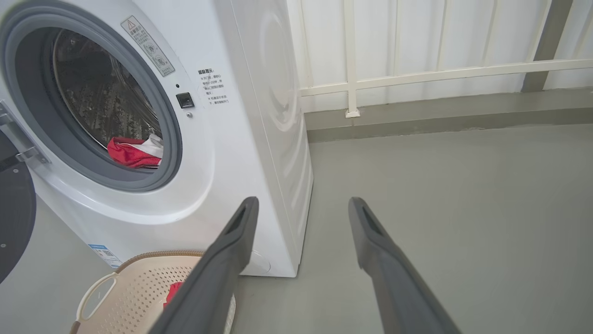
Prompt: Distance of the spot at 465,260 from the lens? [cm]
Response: 49.0 centimeters.

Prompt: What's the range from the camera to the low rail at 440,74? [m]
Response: 0.927 meters.

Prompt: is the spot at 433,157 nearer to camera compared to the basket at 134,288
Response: Nope.

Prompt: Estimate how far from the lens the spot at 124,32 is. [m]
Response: 0.291 meters.

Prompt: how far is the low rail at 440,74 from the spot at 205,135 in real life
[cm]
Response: 99.8 centimeters.

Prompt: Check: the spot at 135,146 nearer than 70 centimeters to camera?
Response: Yep.

